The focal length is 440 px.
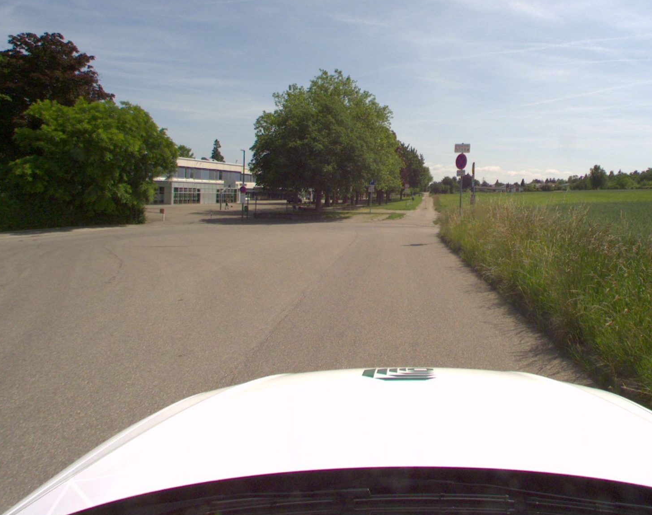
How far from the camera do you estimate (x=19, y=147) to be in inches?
1329

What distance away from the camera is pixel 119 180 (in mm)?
34190

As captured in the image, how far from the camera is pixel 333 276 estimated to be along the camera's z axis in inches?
367

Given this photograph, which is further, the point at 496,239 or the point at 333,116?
the point at 333,116

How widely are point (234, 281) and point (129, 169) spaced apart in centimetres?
2971

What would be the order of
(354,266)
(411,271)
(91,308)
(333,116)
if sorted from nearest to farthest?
(91,308), (411,271), (354,266), (333,116)

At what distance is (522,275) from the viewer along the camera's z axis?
5854 mm

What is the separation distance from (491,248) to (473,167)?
13215mm

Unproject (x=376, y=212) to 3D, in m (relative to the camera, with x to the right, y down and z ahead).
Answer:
(5.78, -4.92, 47.18)

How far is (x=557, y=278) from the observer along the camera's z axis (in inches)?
171

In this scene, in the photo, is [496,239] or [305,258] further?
[305,258]

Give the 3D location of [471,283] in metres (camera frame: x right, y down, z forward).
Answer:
(2.70, 0.48, 7.75)

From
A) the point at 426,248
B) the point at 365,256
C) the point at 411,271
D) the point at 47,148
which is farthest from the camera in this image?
the point at 47,148

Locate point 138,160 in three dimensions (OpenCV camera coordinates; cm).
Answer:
(-1484, -796, 3753)

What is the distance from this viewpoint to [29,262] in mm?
14105

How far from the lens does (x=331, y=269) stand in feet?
33.6

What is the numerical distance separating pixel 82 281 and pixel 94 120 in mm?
25013

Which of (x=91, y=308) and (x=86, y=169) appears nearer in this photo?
(x=91, y=308)

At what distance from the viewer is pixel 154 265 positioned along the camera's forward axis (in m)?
12.3

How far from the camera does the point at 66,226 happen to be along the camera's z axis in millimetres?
32872

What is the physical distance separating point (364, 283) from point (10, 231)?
29446mm

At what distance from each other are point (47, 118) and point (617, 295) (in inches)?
1340

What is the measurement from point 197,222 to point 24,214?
35.9 feet
